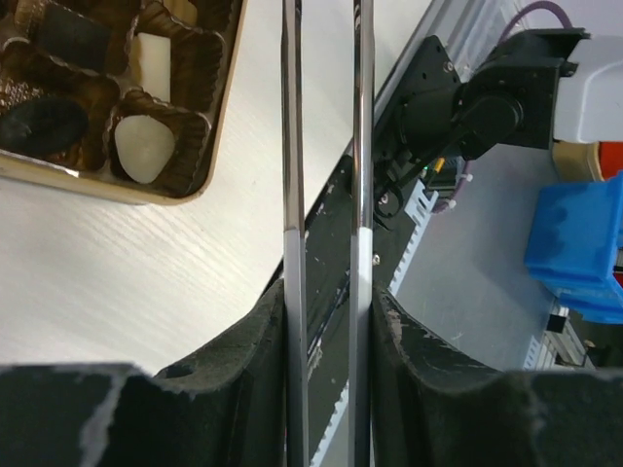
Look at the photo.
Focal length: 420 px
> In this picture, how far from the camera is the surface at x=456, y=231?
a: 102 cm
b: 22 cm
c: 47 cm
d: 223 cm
c
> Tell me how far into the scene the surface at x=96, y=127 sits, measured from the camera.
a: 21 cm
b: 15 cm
a
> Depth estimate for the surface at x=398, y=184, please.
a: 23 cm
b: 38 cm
b
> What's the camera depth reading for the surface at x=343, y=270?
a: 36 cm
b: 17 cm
a
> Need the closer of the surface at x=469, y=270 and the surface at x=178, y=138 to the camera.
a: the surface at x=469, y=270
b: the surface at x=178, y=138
b
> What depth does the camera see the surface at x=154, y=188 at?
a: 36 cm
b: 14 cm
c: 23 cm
c
